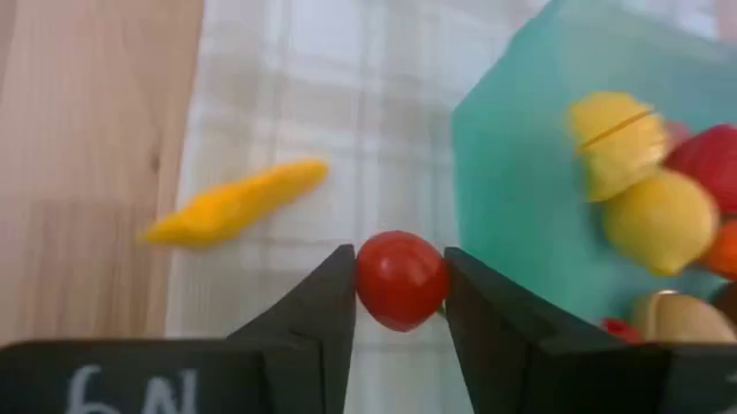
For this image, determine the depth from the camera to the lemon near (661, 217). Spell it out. one hundred seventy-one millimetres
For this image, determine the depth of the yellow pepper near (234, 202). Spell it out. one hundred nineteen millimetres
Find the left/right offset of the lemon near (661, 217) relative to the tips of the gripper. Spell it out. right one hundred twenty-six millimetres
